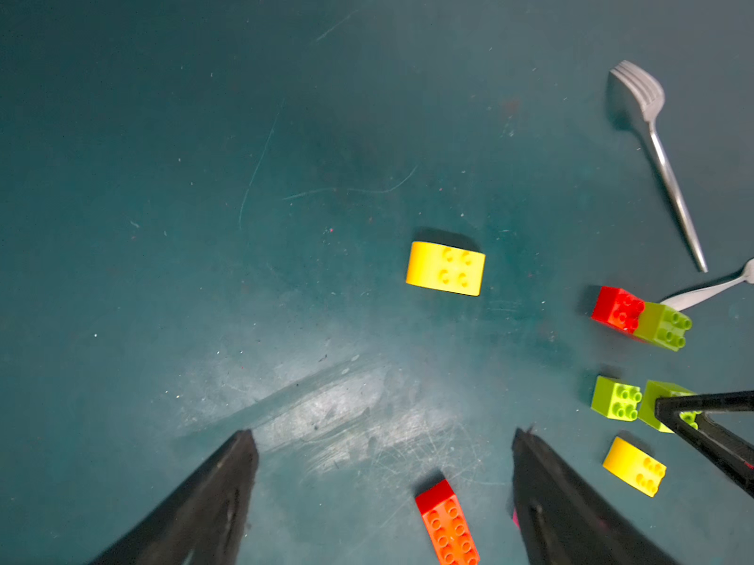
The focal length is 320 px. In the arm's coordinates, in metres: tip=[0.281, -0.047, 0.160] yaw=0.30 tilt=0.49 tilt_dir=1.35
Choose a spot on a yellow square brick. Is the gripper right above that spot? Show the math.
Yellow square brick: at (444, 267)
Going straight down, the gripper lands at: (336, 333)
Offset right in the image ~ 0.080 m
Offset up in the image ~ 0.046 m
Image right, in the arm's axes = (cos(yaw), sin(yaw)) = (cos(0.30), sin(0.30)) = (0.955, 0.296)
Image up, in the arm's axes = (-sin(yaw), cos(yaw)) = (-0.296, 0.955)
Move = offset right * image right + offset up * image up = 0.080 * (0.955, 0.296) + 0.046 * (-0.296, 0.955) = (0.063, 0.068) m
New position = tip + move = (0.281, -0.047) + (0.063, 0.068) = (0.344, 0.021) m
Length of the move = sqrt(0.063**2 + 0.068**2) = 0.093 m
Lined up (within 0.02 m)? 0.093 >= 0.02, so no
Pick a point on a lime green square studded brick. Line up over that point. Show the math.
Lime green square studded brick: at (616, 397)
Going straight down, the gripper lands at: (336, 333)
Offset right in the image ~ 0.256 m
Offset up in the image ~ -0.070 m
Image right, in the arm's axes = (cos(yaw), sin(yaw)) = (cos(0.30), sin(0.30)) = (0.955, 0.296)
Image up, in the arm's axes = (-sin(yaw), cos(yaw)) = (-0.296, 0.955)
Move = offset right * image right + offset up * image up = 0.256 * (0.955, 0.296) + (-0.070) * (-0.296, 0.955) = (0.265, 0.009) m
New position = tip + move = (0.281, -0.047) + (0.265, 0.009) = (0.546, -0.038) m
Length of the move = sqrt(0.265**2 + 0.009**2) = 0.265 m
Lined up before the move (within 0.02 m)? 0.265 >= 0.02, so no
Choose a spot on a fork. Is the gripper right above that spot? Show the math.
Fork: at (648, 92)
Going straight down, the gripper lands at: (336, 333)
Offset right in the image ~ 0.281 m
Offset up in the image ~ 0.191 m
Image right, in the arm's axes = (cos(yaw), sin(yaw)) = (cos(0.30), sin(0.30)) = (0.955, 0.296)
Image up, in the arm's axes = (-sin(yaw), cos(yaw)) = (-0.296, 0.955)
Move = offset right * image right + offset up * image up = 0.281 * (0.955, 0.296) + 0.191 * (-0.296, 0.955) = (0.212, 0.266) m
New position = tip + move = (0.281, -0.047) + (0.212, 0.266) = (0.493, 0.219) m
Length of the move = sqrt(0.212**2 + 0.266**2) = 0.340 m
Lined up (within 0.02 m)? 0.340 >= 0.02, so no
